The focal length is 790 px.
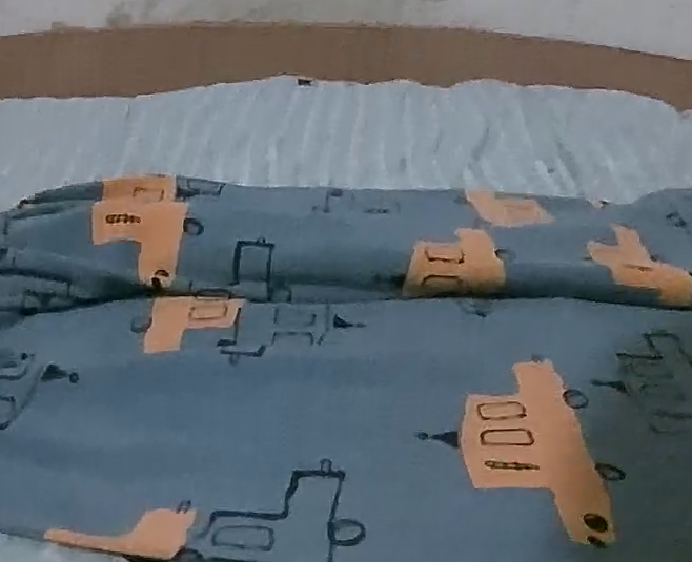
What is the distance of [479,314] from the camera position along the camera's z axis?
0.319 metres

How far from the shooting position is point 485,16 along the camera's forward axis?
57.27 inches

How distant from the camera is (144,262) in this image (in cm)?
32.6

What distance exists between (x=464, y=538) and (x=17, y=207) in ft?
1.089

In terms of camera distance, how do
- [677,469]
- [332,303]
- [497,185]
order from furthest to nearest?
[497,185]
[332,303]
[677,469]

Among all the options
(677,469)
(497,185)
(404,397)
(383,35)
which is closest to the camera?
(677,469)

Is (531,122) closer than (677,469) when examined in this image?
No

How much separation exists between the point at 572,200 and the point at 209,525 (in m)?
0.332

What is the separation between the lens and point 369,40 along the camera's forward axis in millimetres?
1279

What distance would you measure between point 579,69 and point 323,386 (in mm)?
1051

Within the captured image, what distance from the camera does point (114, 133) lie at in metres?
0.572

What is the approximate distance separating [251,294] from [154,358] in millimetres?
60

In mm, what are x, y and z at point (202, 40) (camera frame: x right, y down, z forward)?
(-233, -408, 1256)

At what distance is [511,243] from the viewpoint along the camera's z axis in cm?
35.3

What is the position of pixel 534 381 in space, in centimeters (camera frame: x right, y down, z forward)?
(6.8, 3.5, 27.5)

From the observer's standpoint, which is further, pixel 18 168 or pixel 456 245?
pixel 18 168

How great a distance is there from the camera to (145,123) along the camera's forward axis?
59.3 centimetres

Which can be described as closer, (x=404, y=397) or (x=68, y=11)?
(x=404, y=397)

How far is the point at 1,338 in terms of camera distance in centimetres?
29.1

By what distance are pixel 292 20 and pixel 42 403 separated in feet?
4.389

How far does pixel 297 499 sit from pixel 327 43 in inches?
43.61

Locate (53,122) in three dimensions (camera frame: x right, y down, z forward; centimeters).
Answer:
(-23.8, -13.8, 60.9)

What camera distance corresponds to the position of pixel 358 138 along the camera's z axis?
0.556 meters
